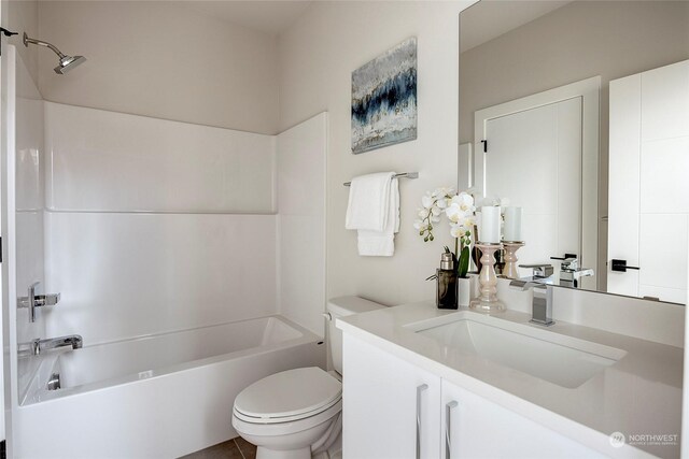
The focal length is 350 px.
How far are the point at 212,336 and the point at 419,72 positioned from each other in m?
2.18

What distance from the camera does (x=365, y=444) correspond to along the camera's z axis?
41.3 inches

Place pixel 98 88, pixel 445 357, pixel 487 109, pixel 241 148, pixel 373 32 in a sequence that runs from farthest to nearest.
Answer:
pixel 241 148
pixel 98 88
pixel 373 32
pixel 487 109
pixel 445 357

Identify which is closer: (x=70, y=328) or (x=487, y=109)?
(x=487, y=109)

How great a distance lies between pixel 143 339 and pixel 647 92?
8.99 feet

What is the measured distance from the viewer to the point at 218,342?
8.31 ft

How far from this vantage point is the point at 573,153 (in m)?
1.08

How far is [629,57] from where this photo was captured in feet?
3.10

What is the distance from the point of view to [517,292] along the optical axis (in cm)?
121

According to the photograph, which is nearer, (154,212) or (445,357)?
(445,357)

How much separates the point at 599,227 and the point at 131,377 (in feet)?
6.56

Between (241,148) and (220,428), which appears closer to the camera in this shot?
(220,428)

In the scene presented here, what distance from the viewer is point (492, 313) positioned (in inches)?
46.6

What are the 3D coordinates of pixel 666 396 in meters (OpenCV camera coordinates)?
(0.59, 0.31, 0.64)

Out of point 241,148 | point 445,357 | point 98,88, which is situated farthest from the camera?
point 241,148

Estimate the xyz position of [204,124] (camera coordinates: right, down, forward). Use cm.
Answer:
(-103, -77, 255)

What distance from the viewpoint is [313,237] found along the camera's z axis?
2.32 m

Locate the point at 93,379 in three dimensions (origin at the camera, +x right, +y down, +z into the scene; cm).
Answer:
(-151, 91, 210)

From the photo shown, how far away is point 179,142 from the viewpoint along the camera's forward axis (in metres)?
2.44

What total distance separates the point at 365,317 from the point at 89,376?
194 cm

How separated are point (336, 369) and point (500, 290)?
0.98m

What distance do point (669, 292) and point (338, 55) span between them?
1.88 meters

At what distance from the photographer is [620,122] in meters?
0.96
